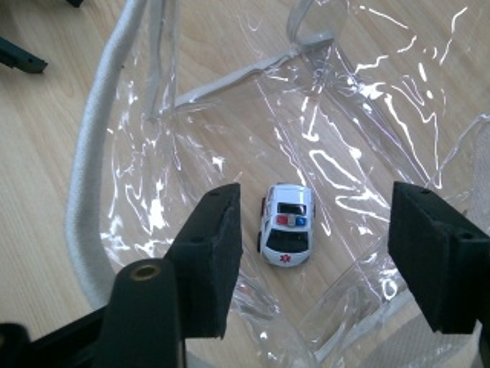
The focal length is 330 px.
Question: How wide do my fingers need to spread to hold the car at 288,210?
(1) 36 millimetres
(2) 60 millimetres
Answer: 1

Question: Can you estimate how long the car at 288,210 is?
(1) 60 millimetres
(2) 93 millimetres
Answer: 1

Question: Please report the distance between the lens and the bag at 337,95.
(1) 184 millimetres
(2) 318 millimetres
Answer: 2

